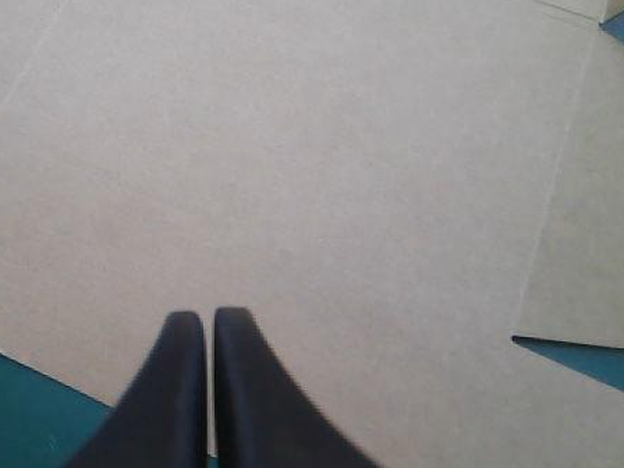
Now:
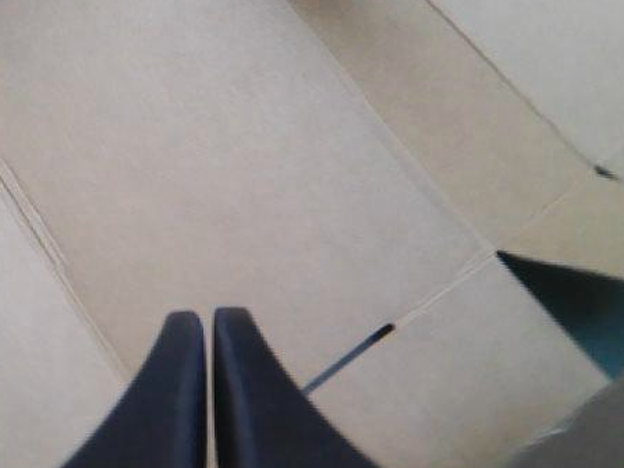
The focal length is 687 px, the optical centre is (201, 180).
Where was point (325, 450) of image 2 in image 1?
on the gripper
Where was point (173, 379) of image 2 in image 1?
on the gripper
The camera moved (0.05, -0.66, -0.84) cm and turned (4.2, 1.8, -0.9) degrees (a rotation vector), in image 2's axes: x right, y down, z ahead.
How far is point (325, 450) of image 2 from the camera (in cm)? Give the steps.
In image 1: it moves with the camera, so can't triangulate
Depth by eye ≈ 7.5 cm
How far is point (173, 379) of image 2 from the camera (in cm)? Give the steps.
In image 1: it moves with the camera, so can't triangulate
Depth by eye ≈ 9.1 cm
